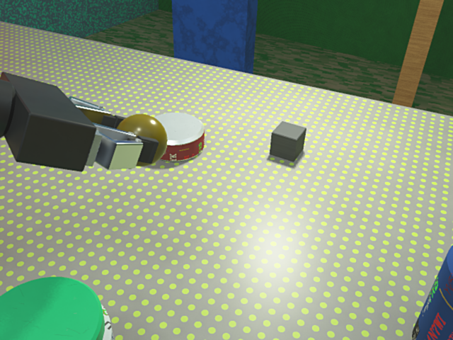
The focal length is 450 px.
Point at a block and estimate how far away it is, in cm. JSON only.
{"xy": [287, 141], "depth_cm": 61.5}
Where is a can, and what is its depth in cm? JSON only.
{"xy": [182, 136], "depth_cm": 61.0}
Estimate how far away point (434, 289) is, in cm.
36.3
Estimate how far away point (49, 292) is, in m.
0.308
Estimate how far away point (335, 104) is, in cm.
77.3
